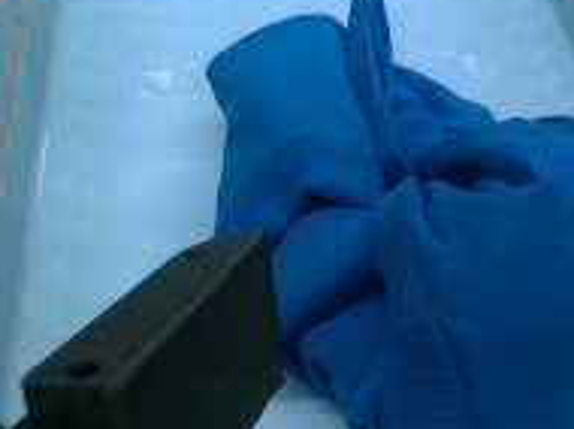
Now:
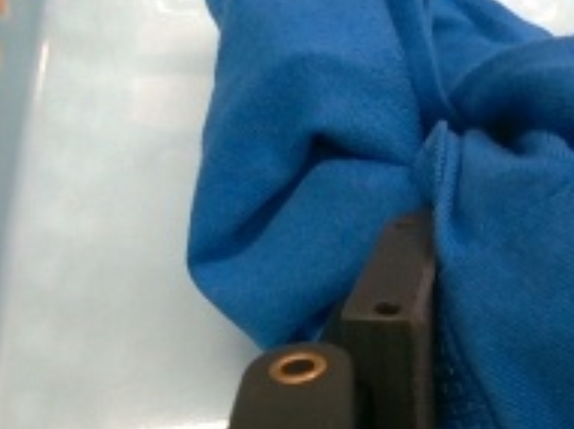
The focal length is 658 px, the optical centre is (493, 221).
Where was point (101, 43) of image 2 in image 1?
[93, 128]
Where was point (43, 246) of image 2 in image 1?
[49, 297]
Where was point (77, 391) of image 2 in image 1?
hidden
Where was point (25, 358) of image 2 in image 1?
hidden
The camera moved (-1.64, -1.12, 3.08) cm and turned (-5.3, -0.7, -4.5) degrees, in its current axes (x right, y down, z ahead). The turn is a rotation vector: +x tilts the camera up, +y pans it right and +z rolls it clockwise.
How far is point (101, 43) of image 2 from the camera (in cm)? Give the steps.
Same point in image 1: (93, 128)
Lens distortion: small
With the camera's turn undone = (93, 128) rotated by (5.3, 0.7, 4.5) degrees = (107, 34)
Shift in y = 34 - 43 = -9 px, too small to triangulate
Depth ≈ 17.9 cm
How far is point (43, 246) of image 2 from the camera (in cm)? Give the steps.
Same point in image 1: (49, 297)
Lens distortion: small
With the camera's turn undone = (49, 297) rotated by (5.3, 0.7, 4.5) degrees = (60, 201)
Shift in y = 201 - 246 = -45 px
Pixels from centre = 201 - 221 = -20 px
Depth = (focal length × move down - pixels from centre × move ahead) / shift = (658 × (-1.12) - (-20) × 3.08) / (-45) = (-736.96 - (-61.6)) / (-45) = -675.36 / (-45) = 15.0 cm
